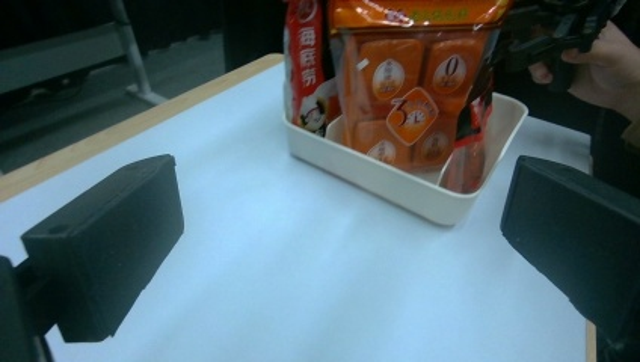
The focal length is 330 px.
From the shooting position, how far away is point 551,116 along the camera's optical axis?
1.695ft

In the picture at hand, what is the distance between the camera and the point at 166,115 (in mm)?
484

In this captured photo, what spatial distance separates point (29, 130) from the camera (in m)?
1.512

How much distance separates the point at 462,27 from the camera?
0.996 feet

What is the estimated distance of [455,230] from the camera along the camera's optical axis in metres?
0.327

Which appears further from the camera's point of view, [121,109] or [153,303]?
[121,109]

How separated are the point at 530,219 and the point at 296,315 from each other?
20.8cm

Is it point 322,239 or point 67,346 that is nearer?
point 67,346

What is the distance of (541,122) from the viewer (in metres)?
0.498

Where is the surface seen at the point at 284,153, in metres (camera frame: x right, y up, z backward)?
(-0.044, 0.035, -0.408)

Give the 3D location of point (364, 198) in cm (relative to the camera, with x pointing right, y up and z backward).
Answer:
(4.8, -1.8, -35.5)

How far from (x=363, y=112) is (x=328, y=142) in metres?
0.048

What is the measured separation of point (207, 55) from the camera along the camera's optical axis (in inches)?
89.37

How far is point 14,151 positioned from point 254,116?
5.026 feet

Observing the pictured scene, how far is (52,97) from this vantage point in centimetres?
174.2

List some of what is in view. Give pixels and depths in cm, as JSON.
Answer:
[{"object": "orange packet", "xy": [415, 74], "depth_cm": 31.3}]

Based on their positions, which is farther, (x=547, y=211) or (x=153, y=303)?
(x=153, y=303)

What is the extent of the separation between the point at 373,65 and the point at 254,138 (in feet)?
0.640
